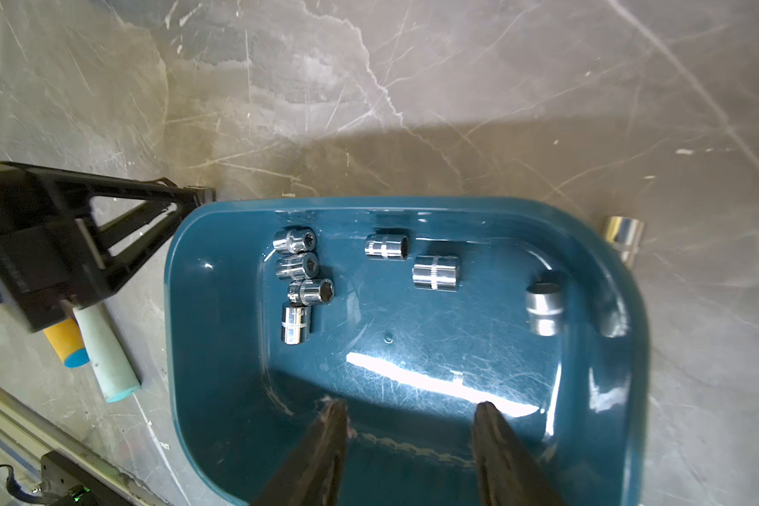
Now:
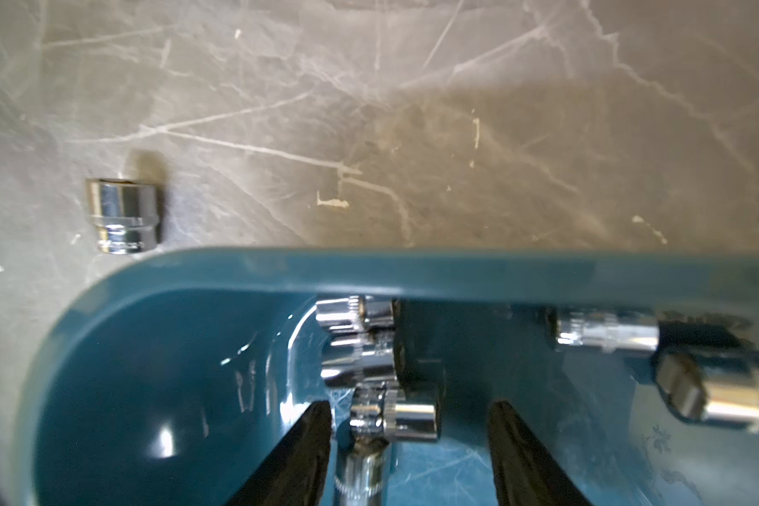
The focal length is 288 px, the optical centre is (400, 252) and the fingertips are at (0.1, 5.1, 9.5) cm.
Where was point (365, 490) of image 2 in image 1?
[295, 324]
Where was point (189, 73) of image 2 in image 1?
[228, 134]
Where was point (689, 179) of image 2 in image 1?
[434, 179]
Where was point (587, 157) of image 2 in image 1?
[392, 169]
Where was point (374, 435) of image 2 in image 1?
[300, 302]
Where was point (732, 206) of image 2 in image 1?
[452, 191]
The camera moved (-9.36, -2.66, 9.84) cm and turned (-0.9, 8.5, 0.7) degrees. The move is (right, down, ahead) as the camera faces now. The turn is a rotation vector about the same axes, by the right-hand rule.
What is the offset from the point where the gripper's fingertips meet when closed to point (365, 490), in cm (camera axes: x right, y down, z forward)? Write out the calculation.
Same point in image 1: (295, 324)
Lens distortion: small
With the camera's turn undone = (295, 324) rotated by (0.9, -8.5, -0.7) degrees = (245, 326)
Disparity in y = 326 - 490 = -164 px
Pixels from centre = 326 - 252 = 74 px
Depth = (focal length * move down - pixels from centre * move ahead) / disparity = (288 * (-2.66) - 74 * 9.84) / (-164) = (-766.08 - 728.16) / (-164) = -1494.24 / (-164) = 9.1 cm
Right of the camera: about -1.1 cm
Down from the camera: about 7.0 cm
Offset = (right, down, depth) - fingertips = (-1.1, 7.0, 9.1) - (0.1, 5.1, 9.5) = (-1.2, 1.9, -0.4) cm
Is that point where the fingertips would close? maybe
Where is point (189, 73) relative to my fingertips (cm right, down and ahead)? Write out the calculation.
Same point in image 1: (228, 134)
Lens distortion: small
With the camera's turn undone = (228, 134) rotated by (0.9, -8.5, -0.7) degrees = (161, 118)
Disparity in y = 118 - 73 = 45 px
Pixels from centre = 118 - 252 = -134 px
Depth = (focal length * move down - pixels from centre * move ahead) / disparity = (288 * (-2.66) - (-134) * 9.84) / 45 = (-766.08 - (-1318.56)) / 45 = 552.48 / 45 = 12.3 cm
Right of the camera: about -9.1 cm
Down from the camera: about -7.2 cm
Offset = (right, down, depth) - fingertips = (-9.1, -7.2, 12.3) - (0.1, 5.1, 9.5) = (-9.2, -12.3, 2.8) cm
Is that point where the fingertips would close? no
